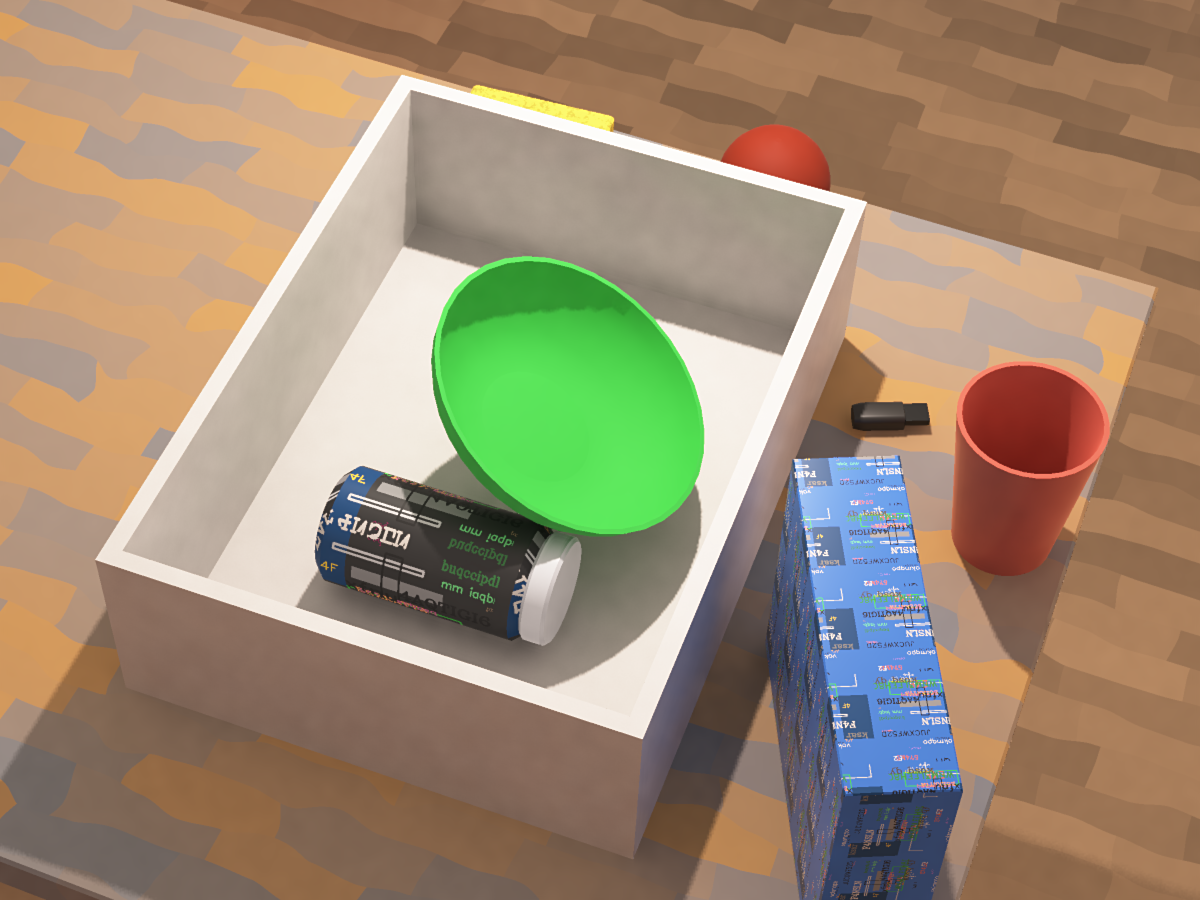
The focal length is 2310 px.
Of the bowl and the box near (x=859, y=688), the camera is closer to the box.
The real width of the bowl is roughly 0.2 m.
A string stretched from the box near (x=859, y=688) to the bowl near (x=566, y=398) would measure 0.3 m.
